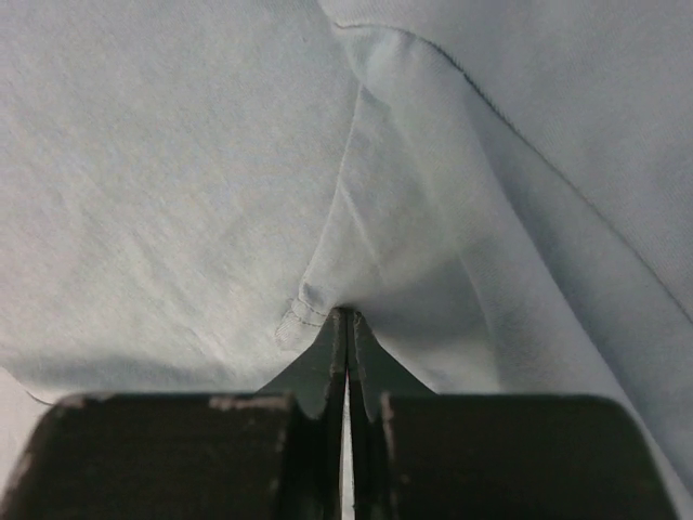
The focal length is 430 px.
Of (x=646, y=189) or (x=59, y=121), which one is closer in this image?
(x=646, y=189)

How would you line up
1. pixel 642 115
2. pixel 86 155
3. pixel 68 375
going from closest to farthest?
pixel 642 115 → pixel 86 155 → pixel 68 375

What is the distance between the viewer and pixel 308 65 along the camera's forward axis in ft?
0.387

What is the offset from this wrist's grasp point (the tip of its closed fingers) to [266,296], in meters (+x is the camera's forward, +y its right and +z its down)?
(0.007, -0.029, -0.008)

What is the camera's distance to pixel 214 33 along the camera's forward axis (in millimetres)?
119

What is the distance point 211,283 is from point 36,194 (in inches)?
2.90

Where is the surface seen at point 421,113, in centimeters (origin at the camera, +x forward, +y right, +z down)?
(10.9, 1.8, -3.9)

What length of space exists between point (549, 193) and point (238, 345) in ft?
0.406

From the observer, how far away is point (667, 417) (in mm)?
142

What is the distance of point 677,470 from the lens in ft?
0.492

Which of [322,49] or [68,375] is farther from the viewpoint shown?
[68,375]

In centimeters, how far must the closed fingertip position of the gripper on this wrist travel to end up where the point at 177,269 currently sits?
6.7

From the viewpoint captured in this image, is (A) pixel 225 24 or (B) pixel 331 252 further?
(B) pixel 331 252

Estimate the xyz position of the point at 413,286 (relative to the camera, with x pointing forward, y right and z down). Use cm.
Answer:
(13.9, 2.0, 0.7)

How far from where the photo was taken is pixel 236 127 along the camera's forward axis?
13.0 cm

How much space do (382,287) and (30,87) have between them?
13.4cm

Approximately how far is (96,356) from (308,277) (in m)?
0.113

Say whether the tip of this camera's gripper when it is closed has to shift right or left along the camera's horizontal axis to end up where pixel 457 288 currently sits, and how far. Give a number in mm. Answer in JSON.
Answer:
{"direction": "right", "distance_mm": 36}

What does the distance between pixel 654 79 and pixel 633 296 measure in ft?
0.198

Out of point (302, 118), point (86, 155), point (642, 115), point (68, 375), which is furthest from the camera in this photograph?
point (68, 375)

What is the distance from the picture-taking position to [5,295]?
0.184 meters

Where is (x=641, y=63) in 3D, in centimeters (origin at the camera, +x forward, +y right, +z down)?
(10.0, 6.9, -4.8)

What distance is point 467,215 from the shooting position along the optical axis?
118 mm

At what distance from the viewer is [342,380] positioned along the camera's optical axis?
0.089 m

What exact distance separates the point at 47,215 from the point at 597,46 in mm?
188

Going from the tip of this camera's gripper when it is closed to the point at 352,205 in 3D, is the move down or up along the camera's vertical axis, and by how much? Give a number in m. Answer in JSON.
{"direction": "up", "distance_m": 0.038}

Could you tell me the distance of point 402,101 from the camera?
0.110 m
